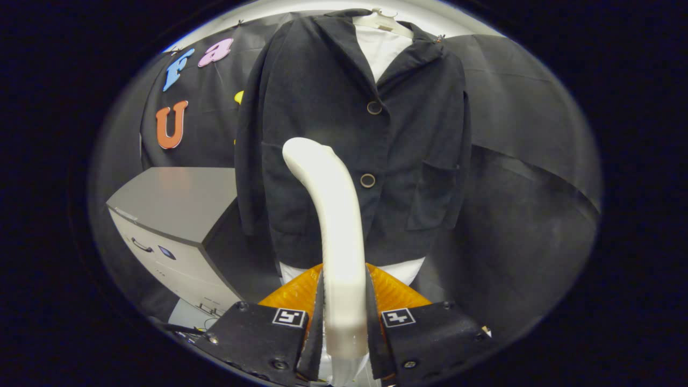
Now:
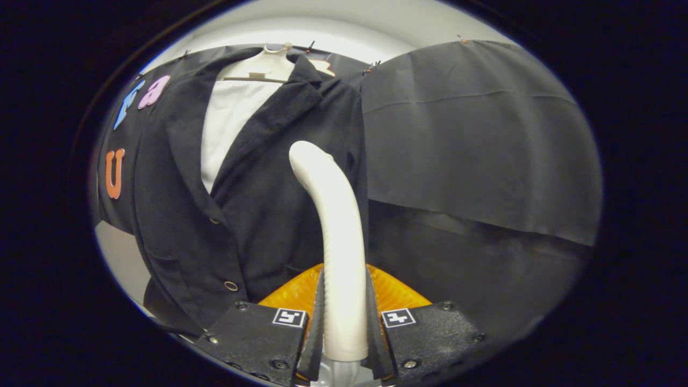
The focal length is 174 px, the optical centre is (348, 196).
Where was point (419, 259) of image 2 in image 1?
[493, 198]
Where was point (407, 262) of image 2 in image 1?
[483, 200]
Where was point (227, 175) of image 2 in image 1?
[395, 80]
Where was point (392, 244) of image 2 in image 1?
[471, 183]
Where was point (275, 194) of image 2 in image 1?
[426, 101]
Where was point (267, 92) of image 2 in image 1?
[407, 40]
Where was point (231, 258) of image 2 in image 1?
[387, 142]
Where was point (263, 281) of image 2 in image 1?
[405, 170]
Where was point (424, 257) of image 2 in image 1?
[498, 196]
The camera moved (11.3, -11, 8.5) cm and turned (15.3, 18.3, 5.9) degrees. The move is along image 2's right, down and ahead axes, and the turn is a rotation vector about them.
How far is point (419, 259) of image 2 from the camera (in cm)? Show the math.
In image 1: (493, 198)
Lens distortion: too large to triangulate
Depth by eye ≈ 41.5 cm
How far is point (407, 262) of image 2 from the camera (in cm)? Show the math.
In image 1: (483, 200)
Lens distortion: too large to triangulate
Depth by eye ≈ 44.8 cm
